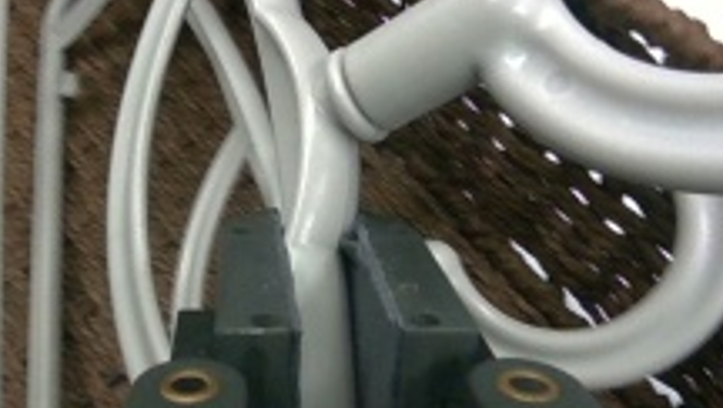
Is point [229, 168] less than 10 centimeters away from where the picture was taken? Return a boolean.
False
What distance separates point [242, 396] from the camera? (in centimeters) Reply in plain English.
Looking through the camera, point [242, 396] is about 6.8 centimeters away.
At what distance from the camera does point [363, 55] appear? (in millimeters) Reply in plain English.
The z-distance from the camera to point [363, 55] is 102 millimeters.
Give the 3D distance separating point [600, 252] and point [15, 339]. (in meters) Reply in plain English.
The segment joining point [600, 252] and point [15, 339] has a length of 0.176 meters.
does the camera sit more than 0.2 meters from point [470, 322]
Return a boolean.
False
